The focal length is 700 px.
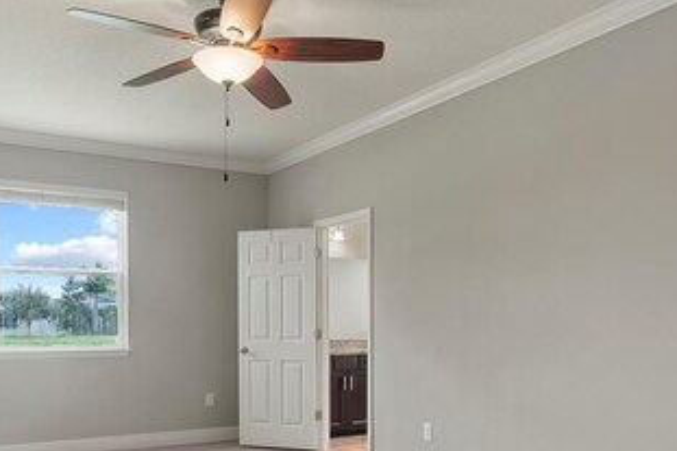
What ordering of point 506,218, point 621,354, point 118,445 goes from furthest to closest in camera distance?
1. point 118,445
2. point 506,218
3. point 621,354

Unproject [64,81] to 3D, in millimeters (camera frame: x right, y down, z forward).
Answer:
(-1803, -929, 4581)

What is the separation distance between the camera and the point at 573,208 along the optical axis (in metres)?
3.89

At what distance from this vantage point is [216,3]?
350 centimetres

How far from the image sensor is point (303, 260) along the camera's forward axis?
6.21m

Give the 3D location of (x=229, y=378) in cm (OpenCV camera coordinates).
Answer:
(-108, 150, 669)

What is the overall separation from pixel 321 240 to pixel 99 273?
79.7 inches

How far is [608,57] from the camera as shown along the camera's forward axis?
3768mm

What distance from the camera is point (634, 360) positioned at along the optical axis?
11.4ft

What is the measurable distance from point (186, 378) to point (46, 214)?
194cm

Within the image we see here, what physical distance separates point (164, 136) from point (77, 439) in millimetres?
2728

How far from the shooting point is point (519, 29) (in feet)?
12.9

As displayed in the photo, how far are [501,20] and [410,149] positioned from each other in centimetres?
149

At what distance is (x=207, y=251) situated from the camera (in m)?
6.74

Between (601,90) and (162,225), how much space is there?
413cm

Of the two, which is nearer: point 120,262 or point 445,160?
point 445,160

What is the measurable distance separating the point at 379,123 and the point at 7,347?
141 inches

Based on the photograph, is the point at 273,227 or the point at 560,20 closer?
the point at 560,20

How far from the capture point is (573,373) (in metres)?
3.77

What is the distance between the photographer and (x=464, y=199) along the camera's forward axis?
4.66 m

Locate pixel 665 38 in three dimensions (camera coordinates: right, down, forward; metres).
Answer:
(1.55, -0.88, 3.50)

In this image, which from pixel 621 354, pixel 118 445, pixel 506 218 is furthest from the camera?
pixel 118 445
